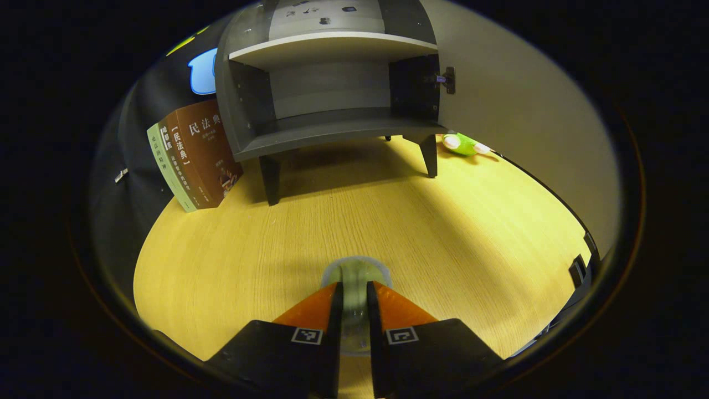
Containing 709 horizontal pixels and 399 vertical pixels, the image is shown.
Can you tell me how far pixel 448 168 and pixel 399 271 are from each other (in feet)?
1.05

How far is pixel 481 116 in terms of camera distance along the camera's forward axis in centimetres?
16.5

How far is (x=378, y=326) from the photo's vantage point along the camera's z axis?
74mm

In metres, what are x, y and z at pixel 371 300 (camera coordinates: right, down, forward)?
(0.013, 0.079, 0.108)

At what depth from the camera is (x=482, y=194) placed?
0.976 feet

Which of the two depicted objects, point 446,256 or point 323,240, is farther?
point 323,240

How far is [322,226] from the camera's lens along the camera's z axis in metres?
0.27

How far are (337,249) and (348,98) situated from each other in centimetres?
47.5

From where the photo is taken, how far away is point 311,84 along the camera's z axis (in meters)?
0.39

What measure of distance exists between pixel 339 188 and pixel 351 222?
0.332 ft

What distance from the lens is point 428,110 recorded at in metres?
0.29

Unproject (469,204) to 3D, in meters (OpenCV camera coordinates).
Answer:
(0.216, 0.004, 0.280)

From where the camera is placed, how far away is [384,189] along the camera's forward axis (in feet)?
1.09

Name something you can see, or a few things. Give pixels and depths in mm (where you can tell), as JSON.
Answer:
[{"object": "clear cup", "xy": [355, 274]}, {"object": "open cabinet", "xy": [332, 82], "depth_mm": 400}, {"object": "tabletop", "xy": [443, 221], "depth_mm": 255}]

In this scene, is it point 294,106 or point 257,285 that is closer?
point 257,285

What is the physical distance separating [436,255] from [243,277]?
0.27m

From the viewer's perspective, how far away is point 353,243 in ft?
0.78

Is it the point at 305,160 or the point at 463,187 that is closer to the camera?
the point at 463,187
